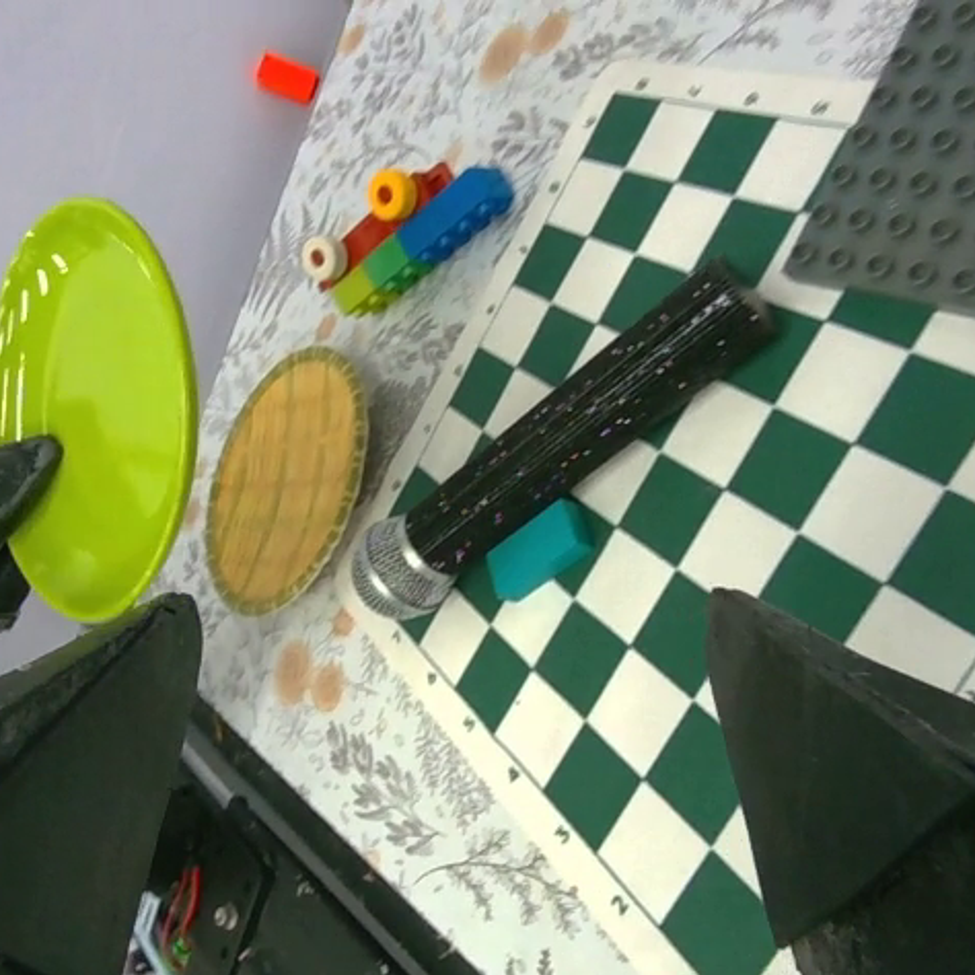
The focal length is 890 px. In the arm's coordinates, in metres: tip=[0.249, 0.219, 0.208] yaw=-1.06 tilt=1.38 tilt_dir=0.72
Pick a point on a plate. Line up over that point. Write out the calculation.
Plate: pixel (91, 381)
Where the gripper would land: (929, 741)
Gap right in the image ≈ -0.200 m
Gap up in the image ≈ 0.135 m
Image right, in the arm's axes = (cos(yaw), sin(yaw)) = (cos(-1.06), sin(-1.06)) = (0.489, -0.872)
Image up, in the arm's axes = (-sin(yaw), cos(yaw)) = (0.872, 0.489)
Move = gap right · image right + gap up · image up = -0.200 · (0.489, -0.872) + 0.135 · (0.872, 0.489) = (0.020, 0.240) m
Goal = tip + move = (0.249, 0.219) + (0.020, 0.240) = (0.269, 0.459) m
Length of the move = √(0.020² + 0.240²) = 0.241 m
Already lined up (within 0.02 m)? 0.241 ≥ 0.02, so no
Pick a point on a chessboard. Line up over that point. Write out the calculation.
Chessboard: pixel (928, 474)
Where the gripper would land: (929, 741)
Gap right in the image ≈ 0.018 m
Gap up in the image ≈ 0.084 m
Image right, in the arm's axes = (cos(yaw), sin(yaw)) = (cos(-1.06), sin(-1.06)) = (0.489, -0.872)
Image up, in the arm's axes = (-sin(yaw), cos(yaw)) = (0.872, 0.489)
Move = gap right · image right + gap up · image up = 0.018 · (0.489, -0.872) + 0.084 · (0.872, 0.489) = (0.082, 0.025) m
Goal = tip + move = (0.249, 0.219) + (0.082, 0.025) = (0.331, 0.244) m
Length of the move = √(0.082² + 0.025²) = 0.086 m
Already lined up (within 0.02 m)? 0.086 ≥ 0.02, so no
